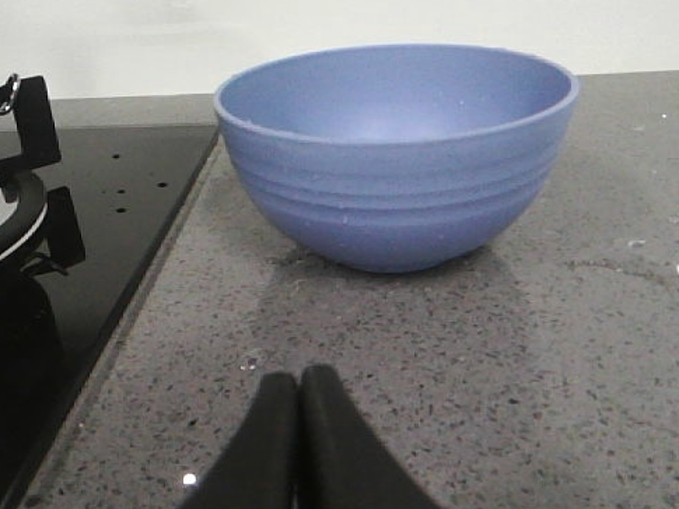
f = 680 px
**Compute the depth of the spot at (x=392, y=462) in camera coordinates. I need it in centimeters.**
Approximately 8.5 centimeters

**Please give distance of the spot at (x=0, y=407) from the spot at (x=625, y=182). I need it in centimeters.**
Approximately 31.0 centimeters

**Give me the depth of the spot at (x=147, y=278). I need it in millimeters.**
Approximately 298 millimeters

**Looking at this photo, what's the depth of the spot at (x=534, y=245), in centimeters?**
Approximately 31.1 centimeters

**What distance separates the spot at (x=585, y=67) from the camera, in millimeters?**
Approximately 571 millimeters

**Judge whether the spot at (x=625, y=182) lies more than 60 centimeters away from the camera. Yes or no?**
No

